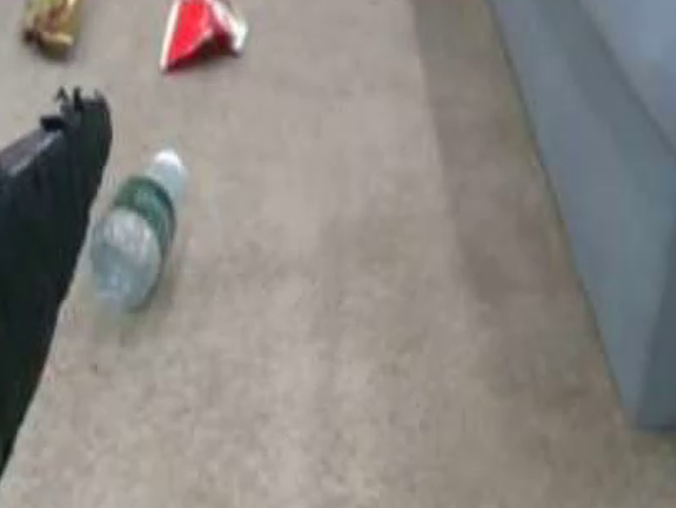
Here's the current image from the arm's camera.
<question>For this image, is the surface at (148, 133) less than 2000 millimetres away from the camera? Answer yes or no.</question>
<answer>yes</answer>
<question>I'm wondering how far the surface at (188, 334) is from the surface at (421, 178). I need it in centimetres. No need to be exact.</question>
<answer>30 centimetres</answer>
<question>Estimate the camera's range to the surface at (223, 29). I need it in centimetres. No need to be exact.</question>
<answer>103 centimetres</answer>
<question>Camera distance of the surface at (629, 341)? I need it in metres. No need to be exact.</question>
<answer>0.65 metres</answer>
